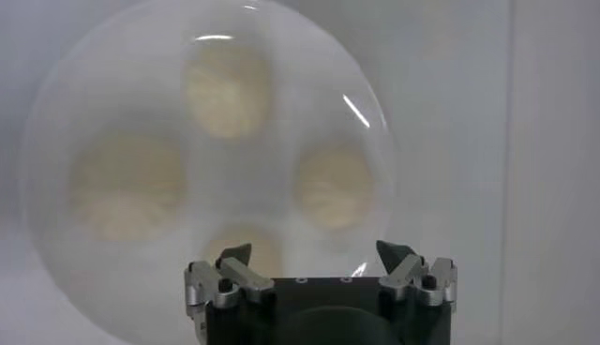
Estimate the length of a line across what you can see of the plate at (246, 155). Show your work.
Real size ~ 30.6 cm
Opposite edges: (32, 230), (369, 85)
Size in pixels = sqrt((369 - 32)**2 + (230 - 85)**2) = 367 px
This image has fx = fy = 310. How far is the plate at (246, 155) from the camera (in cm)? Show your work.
Distance = focal length * real size / size in pixels = 310 * 30.6 / 367 = 25.8 cm
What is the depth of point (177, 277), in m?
0.269
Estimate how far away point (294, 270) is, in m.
0.307
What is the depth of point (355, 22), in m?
0.328
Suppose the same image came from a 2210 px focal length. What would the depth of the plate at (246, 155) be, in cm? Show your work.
Distance = focal length * real size / size in pixels = 2210 * 30.6 / 367 = 184.3 cm
